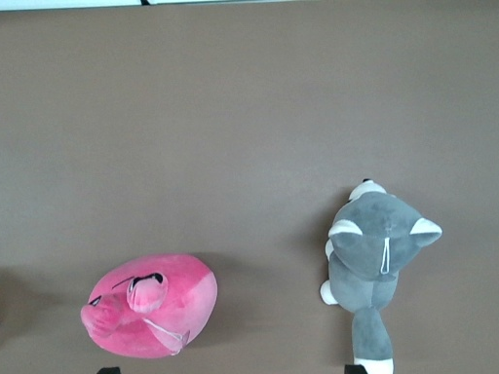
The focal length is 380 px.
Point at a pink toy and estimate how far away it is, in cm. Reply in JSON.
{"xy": [149, 307], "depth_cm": 43.6}
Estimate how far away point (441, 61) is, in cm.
60.2
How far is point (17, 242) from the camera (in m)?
0.621
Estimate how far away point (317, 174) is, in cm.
61.3
